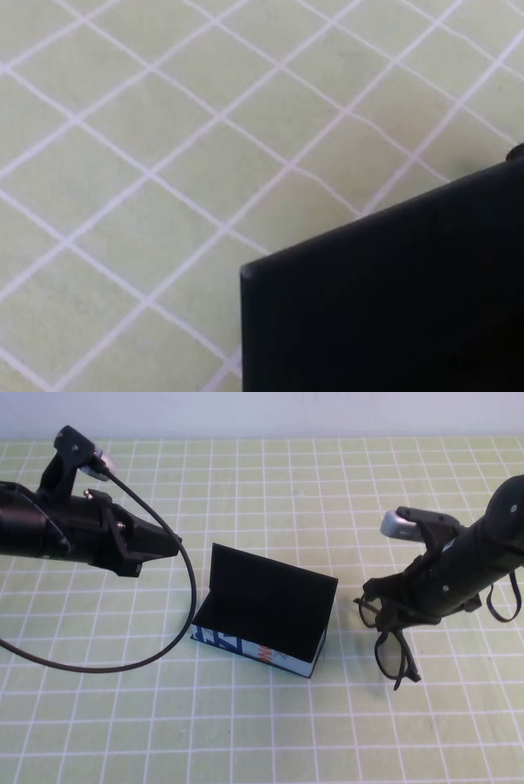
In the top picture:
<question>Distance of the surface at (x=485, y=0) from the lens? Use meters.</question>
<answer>0.474 m</answer>
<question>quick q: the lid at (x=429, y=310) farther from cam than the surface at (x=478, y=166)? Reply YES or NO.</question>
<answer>NO</answer>
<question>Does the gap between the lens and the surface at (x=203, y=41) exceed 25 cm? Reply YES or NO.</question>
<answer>YES</answer>
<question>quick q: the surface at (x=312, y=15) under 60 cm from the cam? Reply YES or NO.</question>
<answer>YES</answer>
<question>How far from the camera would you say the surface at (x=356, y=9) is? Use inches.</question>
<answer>17.7 in</answer>
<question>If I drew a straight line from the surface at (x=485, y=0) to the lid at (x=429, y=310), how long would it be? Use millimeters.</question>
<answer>265 mm</answer>
